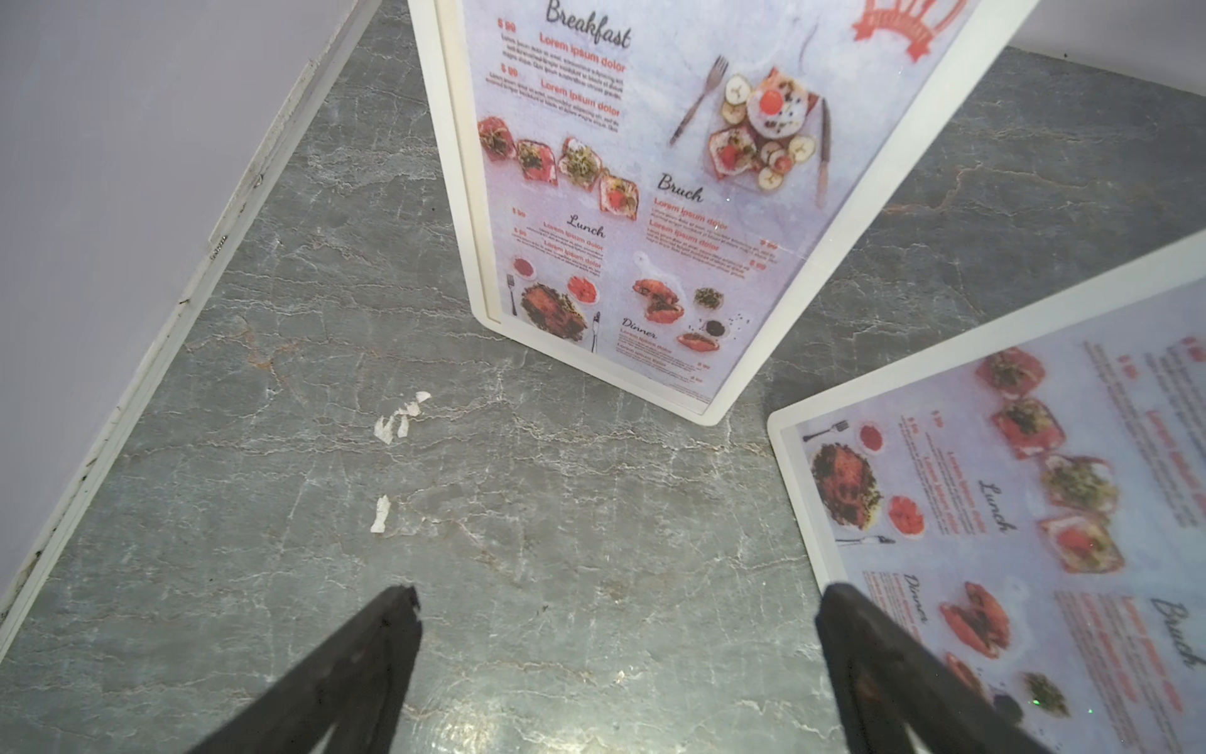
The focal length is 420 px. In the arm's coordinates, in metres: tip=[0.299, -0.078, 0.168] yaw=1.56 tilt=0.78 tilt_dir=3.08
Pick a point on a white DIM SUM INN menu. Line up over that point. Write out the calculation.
White DIM SUM INN menu: pixel (676, 152)
Where the gripper would land: (594, 554)
Error right in the image ≈ 0.024 m
Error up in the image ≈ 0.129 m
Image right, in the arm's axes = (cos(yaw), sin(yaw)) = (cos(1.56), sin(1.56)) = (0.011, 1.000)
Image up, in the arm's axes = (-sin(yaw), cos(yaw)) = (-1.000, 0.011)
Move = error right × image right + error up × image up = 0.024 × (0.011, 1.000) + 0.129 × (-1.000, 0.011) = (-0.129, 0.025) m
Goal = tip + move = (0.299, -0.078) + (-0.129, 0.025) = (0.170, -0.053) m
Length of the move = √((-0.129)² + 0.025²) = 0.131 m
Lined up already (within 0.02 m)? 0.131 ≥ 0.02, so no
